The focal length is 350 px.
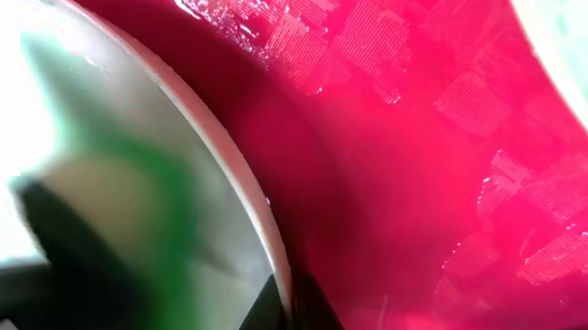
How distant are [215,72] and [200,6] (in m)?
0.02

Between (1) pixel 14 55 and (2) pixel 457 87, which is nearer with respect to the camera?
(2) pixel 457 87

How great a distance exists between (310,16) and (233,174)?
0.137 feet

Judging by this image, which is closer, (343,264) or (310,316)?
(310,316)

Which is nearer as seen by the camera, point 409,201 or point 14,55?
point 409,201

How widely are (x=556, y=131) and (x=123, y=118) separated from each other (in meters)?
0.11

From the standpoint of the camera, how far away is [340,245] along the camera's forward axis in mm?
92

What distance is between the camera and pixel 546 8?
2.43 inches

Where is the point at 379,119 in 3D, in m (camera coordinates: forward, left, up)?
(0.078, -0.019, 0.010)

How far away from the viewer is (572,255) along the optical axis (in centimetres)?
7.4

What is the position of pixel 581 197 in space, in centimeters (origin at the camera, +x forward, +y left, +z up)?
(7.0, -5.8, -0.7)

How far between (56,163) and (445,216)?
12.2 cm

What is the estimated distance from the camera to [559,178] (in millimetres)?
70

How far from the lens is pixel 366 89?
0.254 feet

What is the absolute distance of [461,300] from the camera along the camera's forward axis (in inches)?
3.37

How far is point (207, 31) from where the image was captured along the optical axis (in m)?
0.09

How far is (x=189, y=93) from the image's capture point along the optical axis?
0.09 m

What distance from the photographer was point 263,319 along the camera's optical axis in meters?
0.07

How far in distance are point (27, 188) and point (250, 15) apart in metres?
0.11

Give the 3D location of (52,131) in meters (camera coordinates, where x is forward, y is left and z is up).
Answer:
(0.113, 0.080, 0.011)

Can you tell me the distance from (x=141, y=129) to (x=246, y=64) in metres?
0.04
